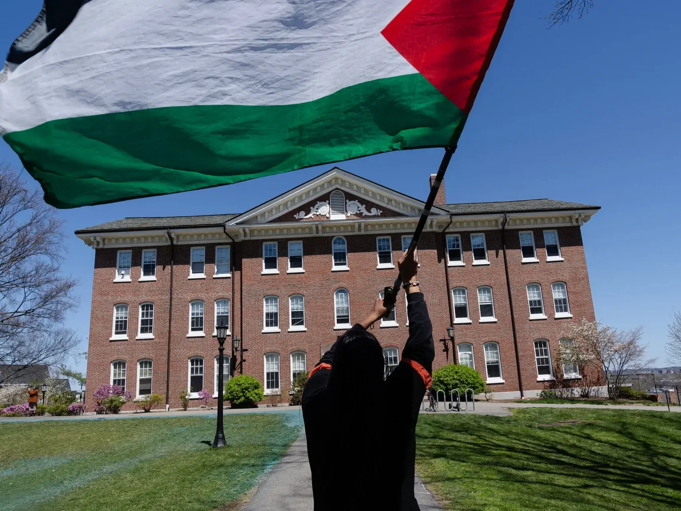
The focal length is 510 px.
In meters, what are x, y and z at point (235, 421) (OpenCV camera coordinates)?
(-4.11, 6.51, 20.14)

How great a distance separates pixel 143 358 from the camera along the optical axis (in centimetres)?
3058

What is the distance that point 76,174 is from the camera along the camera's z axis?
336 centimetres

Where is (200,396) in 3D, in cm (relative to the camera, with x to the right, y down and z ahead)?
(-804, 809, 2952)

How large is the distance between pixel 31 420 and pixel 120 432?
8275 millimetres

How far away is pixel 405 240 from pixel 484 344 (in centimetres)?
780

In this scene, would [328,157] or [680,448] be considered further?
[680,448]

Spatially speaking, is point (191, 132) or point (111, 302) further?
point (111, 302)

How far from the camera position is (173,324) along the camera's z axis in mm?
30865

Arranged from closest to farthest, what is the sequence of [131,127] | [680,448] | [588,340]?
1. [131,127]
2. [680,448]
3. [588,340]

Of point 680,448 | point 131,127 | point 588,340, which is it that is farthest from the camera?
point 588,340

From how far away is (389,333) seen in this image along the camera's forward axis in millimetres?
30044

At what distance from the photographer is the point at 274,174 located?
332 cm

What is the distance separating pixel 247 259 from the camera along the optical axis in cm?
3139

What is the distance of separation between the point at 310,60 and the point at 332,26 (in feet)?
0.90

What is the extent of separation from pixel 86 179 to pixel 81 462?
42.8 ft

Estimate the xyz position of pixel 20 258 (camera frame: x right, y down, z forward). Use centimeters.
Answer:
(-1940, 21, 3135)

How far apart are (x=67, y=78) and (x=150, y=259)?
3052 cm

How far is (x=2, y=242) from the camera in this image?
30694 millimetres

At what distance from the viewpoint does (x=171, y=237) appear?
3165 centimetres

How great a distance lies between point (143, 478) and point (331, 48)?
10.4m

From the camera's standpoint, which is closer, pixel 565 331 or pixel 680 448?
pixel 680 448

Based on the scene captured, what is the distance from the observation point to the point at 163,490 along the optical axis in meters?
9.56
